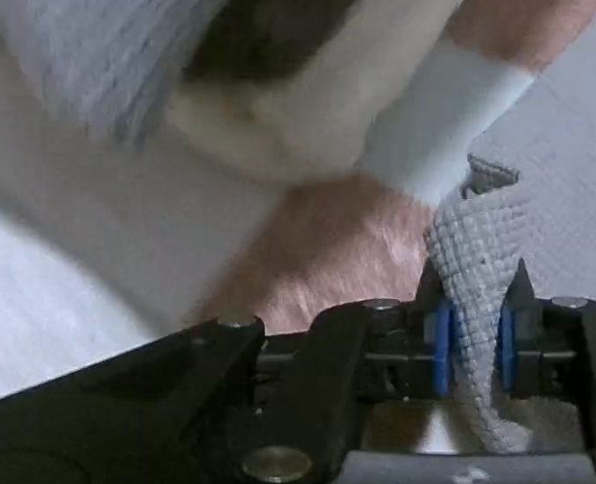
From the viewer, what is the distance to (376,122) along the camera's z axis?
0.646ft

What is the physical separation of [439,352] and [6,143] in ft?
0.550

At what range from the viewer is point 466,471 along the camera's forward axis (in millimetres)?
64

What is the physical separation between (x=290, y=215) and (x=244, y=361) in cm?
9.5

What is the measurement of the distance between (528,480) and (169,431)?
0.039 m

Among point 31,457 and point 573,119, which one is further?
point 573,119

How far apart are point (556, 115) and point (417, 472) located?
157 mm

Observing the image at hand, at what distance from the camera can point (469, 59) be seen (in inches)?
8.12

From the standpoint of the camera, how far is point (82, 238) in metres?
0.188

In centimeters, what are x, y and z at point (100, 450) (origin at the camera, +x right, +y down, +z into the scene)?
(-2.3, 2.3, 6.9)

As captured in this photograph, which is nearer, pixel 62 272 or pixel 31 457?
pixel 31 457

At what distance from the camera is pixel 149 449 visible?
2.73 inches

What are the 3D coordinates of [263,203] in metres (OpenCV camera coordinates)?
(-0.010, -0.011, 0.187)

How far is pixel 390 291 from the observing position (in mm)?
170

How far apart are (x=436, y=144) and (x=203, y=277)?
3.08 inches

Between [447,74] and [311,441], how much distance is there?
0.159 meters

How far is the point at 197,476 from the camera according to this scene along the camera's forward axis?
65 mm

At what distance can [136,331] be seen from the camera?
6.81 inches

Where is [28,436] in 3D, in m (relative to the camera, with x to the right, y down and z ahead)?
(-0.032, 0.023, 0.070)

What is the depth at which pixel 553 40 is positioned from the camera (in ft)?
0.680
